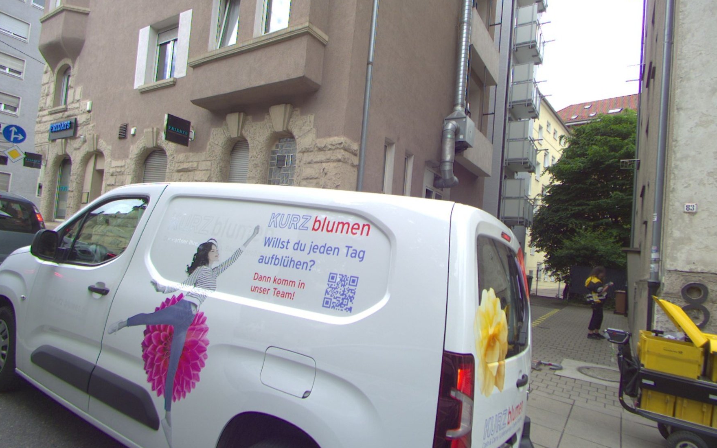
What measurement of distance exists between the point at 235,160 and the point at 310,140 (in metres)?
2.63

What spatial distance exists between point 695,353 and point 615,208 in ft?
62.2

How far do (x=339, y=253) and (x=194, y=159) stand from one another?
9.53 meters

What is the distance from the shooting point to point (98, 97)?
13487 mm

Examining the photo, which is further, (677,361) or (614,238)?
(614,238)

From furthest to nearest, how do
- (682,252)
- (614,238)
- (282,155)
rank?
(614,238) > (282,155) > (682,252)

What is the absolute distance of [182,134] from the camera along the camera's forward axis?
1010 centimetres

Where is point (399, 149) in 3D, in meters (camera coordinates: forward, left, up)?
(9.50, -0.97, 1.67)

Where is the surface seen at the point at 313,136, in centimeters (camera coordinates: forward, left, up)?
(810, 89, 168)

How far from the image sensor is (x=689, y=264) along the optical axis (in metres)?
4.66

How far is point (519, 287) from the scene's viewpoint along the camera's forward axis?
2.11 meters

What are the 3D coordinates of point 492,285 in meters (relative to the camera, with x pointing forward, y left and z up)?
(1.75, -0.59, -0.26)

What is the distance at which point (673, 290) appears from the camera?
4.68 m

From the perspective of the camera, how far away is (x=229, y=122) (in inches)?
375

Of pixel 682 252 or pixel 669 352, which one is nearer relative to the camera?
pixel 669 352

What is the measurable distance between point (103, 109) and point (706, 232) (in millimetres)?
15365

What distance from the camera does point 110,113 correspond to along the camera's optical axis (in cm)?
1291

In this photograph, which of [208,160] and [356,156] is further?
[208,160]

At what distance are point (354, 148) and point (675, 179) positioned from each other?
508cm

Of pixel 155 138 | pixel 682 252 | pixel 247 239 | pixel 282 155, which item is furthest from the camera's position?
pixel 155 138

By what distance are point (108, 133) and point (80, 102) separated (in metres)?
2.51

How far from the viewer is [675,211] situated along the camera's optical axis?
15.7 ft

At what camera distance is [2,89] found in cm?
2925
